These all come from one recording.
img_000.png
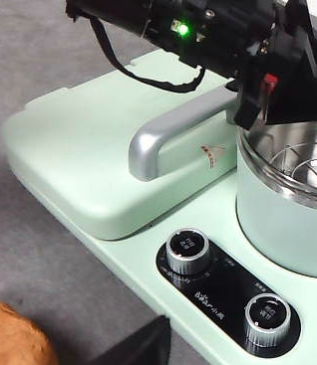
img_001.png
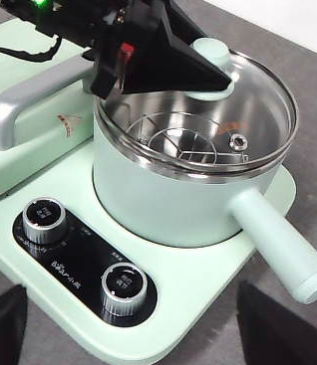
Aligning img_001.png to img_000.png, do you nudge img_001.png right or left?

right

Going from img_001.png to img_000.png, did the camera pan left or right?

left

